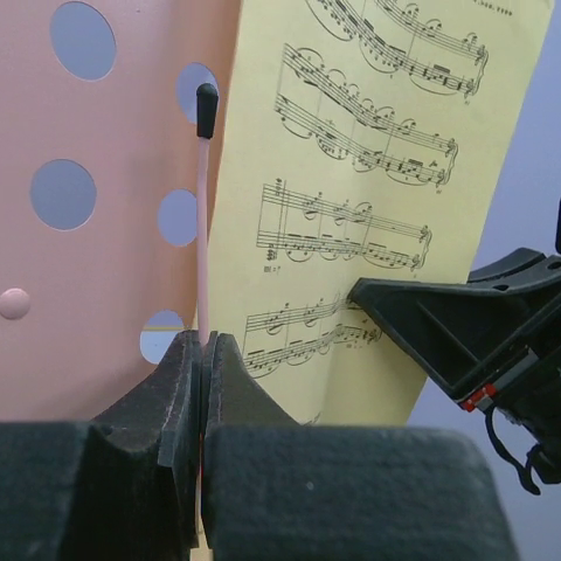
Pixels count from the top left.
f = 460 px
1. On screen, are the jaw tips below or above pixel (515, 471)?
Above
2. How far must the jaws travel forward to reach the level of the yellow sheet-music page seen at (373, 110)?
About 0.129 meters
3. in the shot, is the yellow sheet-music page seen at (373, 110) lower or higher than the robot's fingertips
Higher
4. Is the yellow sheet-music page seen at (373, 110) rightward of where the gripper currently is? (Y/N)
Y
